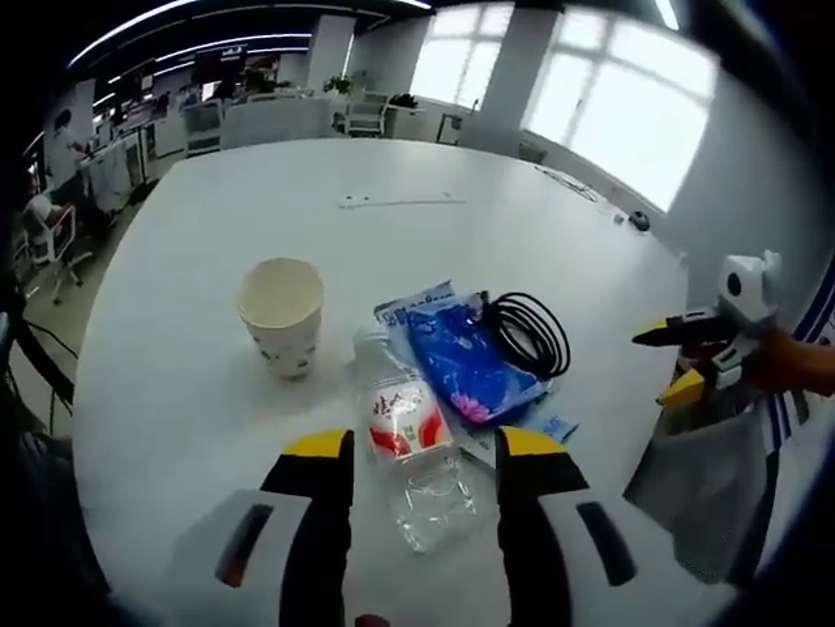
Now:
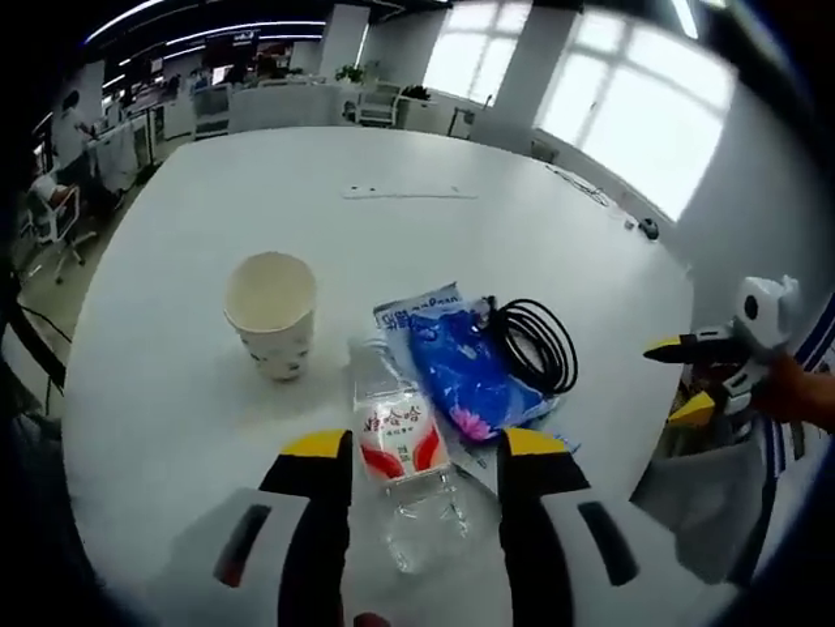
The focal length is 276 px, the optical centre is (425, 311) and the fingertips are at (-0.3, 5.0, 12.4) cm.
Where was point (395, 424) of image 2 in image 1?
[400, 407]
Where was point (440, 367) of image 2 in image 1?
[438, 358]
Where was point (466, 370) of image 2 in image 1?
[463, 359]
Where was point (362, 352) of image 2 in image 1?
[365, 345]
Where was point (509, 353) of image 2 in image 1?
[504, 342]
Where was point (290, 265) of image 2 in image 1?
[297, 268]
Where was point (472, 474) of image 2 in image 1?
[475, 456]
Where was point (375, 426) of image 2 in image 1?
[382, 409]
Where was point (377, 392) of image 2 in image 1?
[382, 379]
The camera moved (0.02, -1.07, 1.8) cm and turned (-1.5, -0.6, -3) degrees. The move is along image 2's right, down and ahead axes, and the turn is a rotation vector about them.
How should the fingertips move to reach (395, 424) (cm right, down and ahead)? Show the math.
Same point in image 1: (400, 407)
Lens distortion: too large to triangulate
Depth by eye ≈ 14.7 cm
Right of the camera ≈ -1.7 cm
Down from the camera ≈ 6.4 cm
Offset = (right, down, depth) - fingertips = (-1.7, 6.4, 14.7) - (-0.3, 5.0, 12.4) = (-1.4, 1.4, 2.3) cm
Between the fingers? no
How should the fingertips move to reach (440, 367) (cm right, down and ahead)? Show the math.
Same point in image 1: (438, 358)
Lens distortion: small
Without the rotation = (438, 358) rotated by (1.5, 0.6, 3) degrees = (439, 351)
Parallax in y = 351 - 367 = -16 px
Pixels from centre = 351 - 311 = 40 px
Depth = (focal length × move down - pixels from centre × move ahead) / parallax = (276 × (-1.07) - 40 × 1.8) / (-16) = (-295.32 - 72) / (-16) = -367.32 / (-16) = 23.0 cm
Right of the camera = (x - centre x) × depth / focal length = (440 - 425) × 23.0 / 276 = 1.2 cm
Down from the camera = (y - centre y) × depth / focal length = (367 - 311) × 23.0 / 276 = 4.7 cm
Offset = (right, down, depth) - fingertips = (1.2, 4.7, 23.0) - (-0.3, 5.0, 12.4) = (1.5, -0.3, 10.6) cm
Between the fingers? no
